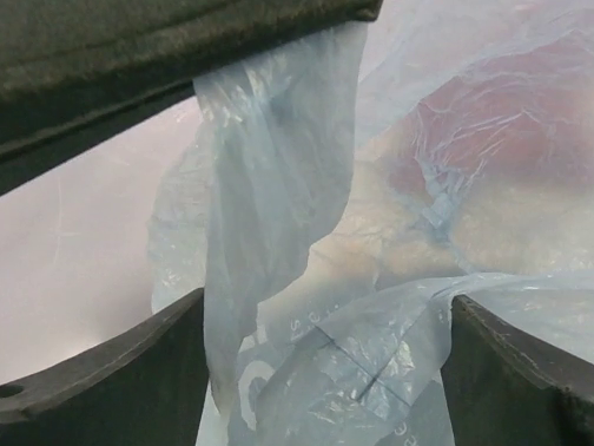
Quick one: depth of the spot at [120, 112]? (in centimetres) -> 6.6 cm, roughly.
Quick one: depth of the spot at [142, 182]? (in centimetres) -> 52.1 cm, roughly.
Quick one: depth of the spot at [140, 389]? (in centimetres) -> 9.4 cm, roughly.
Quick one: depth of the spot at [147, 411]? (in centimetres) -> 9.6 cm, roughly.
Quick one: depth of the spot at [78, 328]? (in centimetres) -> 54.3 cm, roughly.
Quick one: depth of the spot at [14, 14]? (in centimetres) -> 5.3 cm, roughly.
